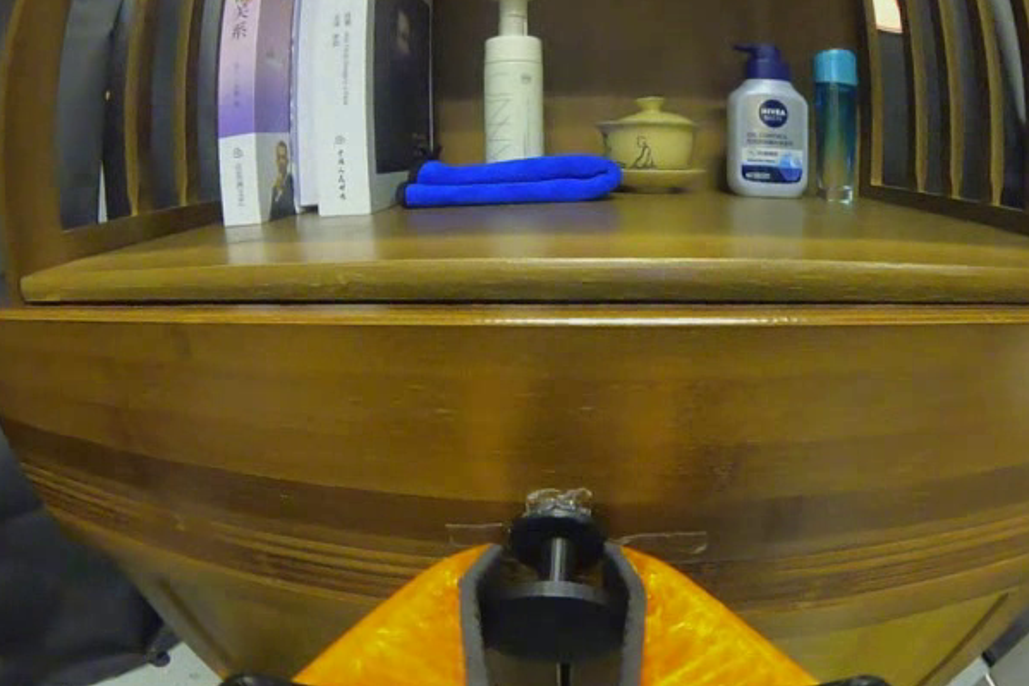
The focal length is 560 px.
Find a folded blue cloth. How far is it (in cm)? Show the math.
Location: (512, 181)
Edges: (405, 185), (620, 176)
Size in the image = √((620 − 405)² + (185 − 176)²) = 215 px
Physical size ≈ 13.0 cm
Depth = focal length × physical size / size in the image = 560 × 13.0 / 215 = 33.9 cm
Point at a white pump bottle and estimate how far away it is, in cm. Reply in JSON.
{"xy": [512, 79], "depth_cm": 35.0}
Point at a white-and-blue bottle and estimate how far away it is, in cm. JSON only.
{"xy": [767, 131], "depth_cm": 36.5}
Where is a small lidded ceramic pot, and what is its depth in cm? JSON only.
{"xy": [650, 140], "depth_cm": 37.0}
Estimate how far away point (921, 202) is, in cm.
35.3
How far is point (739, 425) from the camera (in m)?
0.143
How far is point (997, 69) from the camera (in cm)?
23.3
